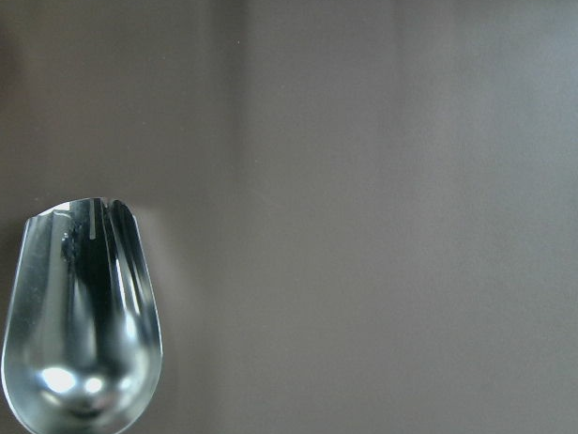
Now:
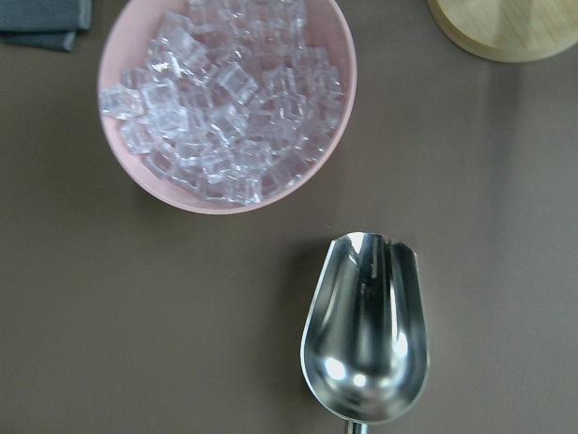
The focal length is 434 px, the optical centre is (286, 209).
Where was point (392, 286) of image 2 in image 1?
[117, 261]
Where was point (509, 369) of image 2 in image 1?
[276, 327]
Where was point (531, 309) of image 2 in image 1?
[290, 255]
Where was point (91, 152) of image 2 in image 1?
out of view
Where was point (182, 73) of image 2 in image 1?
out of view
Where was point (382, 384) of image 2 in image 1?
[122, 383]
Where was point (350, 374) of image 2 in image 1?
[81, 379]
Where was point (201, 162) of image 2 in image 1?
out of view
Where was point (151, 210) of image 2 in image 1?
out of view
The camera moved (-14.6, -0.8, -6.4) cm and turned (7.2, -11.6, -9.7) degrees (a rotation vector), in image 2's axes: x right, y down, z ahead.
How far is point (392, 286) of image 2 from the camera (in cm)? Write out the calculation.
In image 1: (117, 261)
Lens distortion: small
Corrected for the turn = (117, 261) rotated by (-7.2, 11.6, 9.7) degrees = (199, 292)
Shift in x = 199 - 392 = -193 px
Pixels from centre = 199 - 286 = -87 px
Depth = (focal length * move right - pixels from centre * move ahead) / shift = (434 * (-14.6) - (-87) * (-6.4)) / (-193) = (-6336.4 - 556.8) / (-193) = -6893.2 / (-193) = 35.7 cm
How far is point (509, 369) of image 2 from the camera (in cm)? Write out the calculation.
In image 1: (276, 327)
Lens distortion: small
Corrected for the turn = (276, 327) rotated by (-7.2, 11.6, 9.7) degrees = (340, 394)
Shift in x = 340 - 509 = -169 px
Pixels from centre = 340 - 286 = 54 px
Depth = (focal length * move right - pixels from centre * move ahead) / shift = (434 * (-14.6) - 54 * (-6.4)) / (-169) = (-6336.4 - (-345.6)) / (-169) = -5990.8 / (-169) = 35.4 cm
